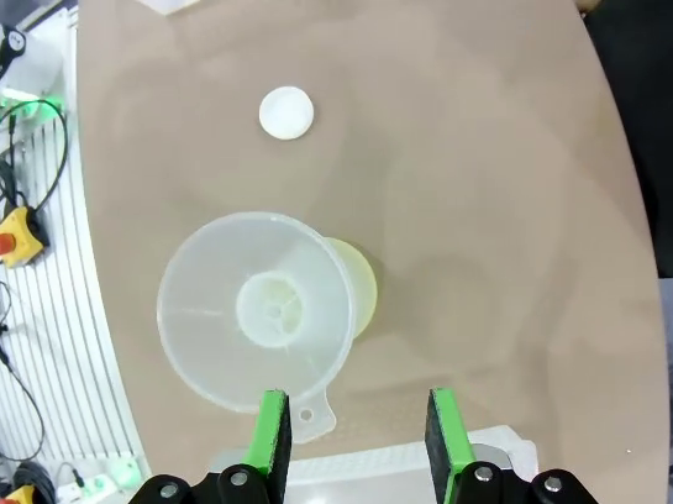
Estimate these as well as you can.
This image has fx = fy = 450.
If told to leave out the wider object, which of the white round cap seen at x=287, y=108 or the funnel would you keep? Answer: the white round cap
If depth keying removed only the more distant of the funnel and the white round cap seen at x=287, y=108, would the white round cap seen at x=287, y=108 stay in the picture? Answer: no
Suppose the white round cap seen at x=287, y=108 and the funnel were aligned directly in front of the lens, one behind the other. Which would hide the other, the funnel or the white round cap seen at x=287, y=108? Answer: the funnel
